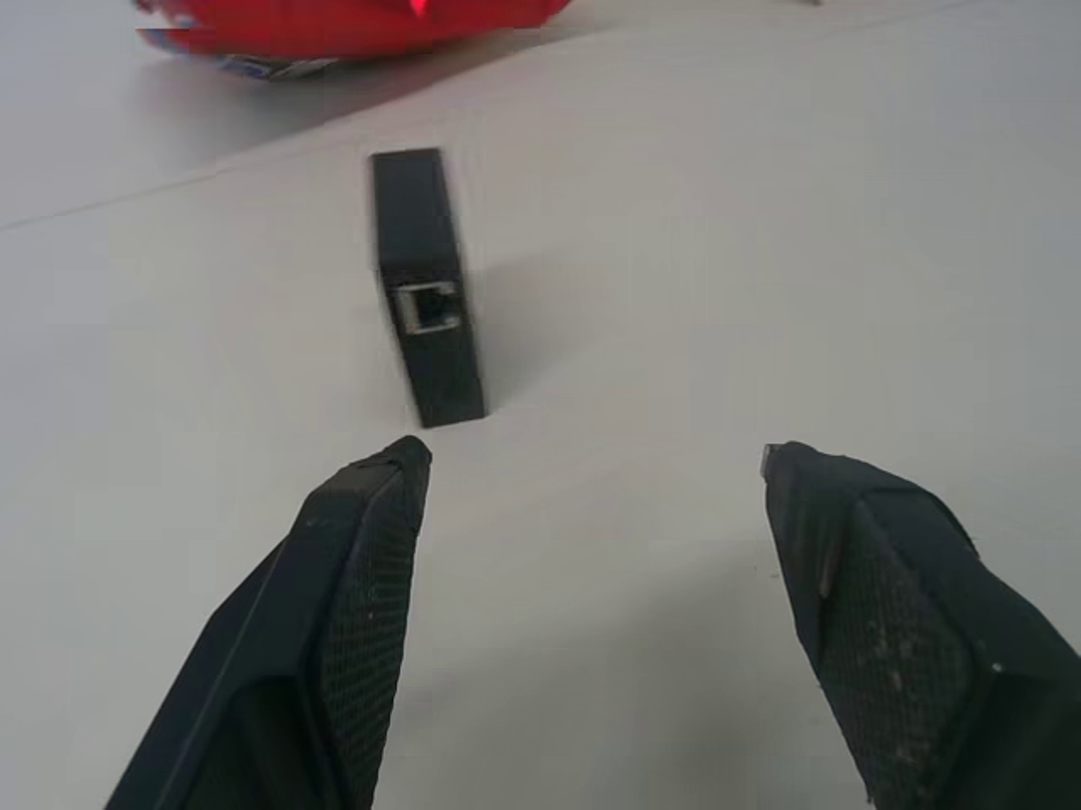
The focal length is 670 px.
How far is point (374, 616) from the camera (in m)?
0.074
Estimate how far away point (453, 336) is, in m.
0.158
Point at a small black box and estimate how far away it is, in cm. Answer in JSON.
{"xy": [423, 277], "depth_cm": 14.6}
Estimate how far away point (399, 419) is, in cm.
18.2
